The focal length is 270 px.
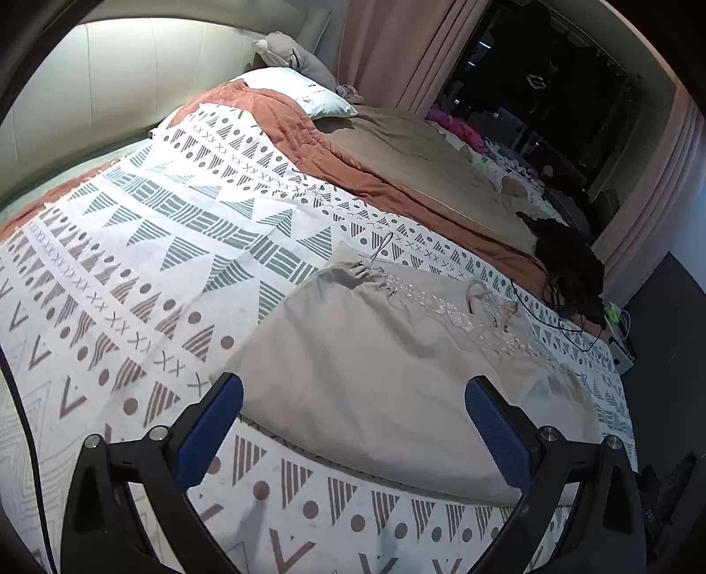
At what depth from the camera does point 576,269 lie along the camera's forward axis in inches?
27.42

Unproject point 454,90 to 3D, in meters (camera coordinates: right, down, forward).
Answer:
(0.761, -1.541, 1.459)

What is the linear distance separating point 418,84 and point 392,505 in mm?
1488

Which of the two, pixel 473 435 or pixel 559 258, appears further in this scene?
pixel 559 258

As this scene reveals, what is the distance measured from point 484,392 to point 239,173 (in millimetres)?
602

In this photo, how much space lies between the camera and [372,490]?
0.21 meters

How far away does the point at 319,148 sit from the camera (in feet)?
2.21

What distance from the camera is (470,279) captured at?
52.2cm

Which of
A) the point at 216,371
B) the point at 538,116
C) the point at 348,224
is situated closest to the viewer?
the point at 216,371

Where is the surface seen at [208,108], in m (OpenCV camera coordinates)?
(-0.357, -0.476, 0.485)

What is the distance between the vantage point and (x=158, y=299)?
260mm

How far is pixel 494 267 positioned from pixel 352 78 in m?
1.17

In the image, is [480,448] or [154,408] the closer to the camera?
[154,408]

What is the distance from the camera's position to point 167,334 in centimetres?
23.5

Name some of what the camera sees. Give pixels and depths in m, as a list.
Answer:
- white pillow [305,95]: 0.639 m
- tan cover [424,155]: 0.985 m
- large beige garment [388,367]: 0.325 m
- rust quilt [353,164]: 0.690 m
- patterned bedspread [146,274]: 0.273 m

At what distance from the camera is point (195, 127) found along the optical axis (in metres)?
0.46

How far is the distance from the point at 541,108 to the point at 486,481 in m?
2.48

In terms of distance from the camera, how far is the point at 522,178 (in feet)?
4.52
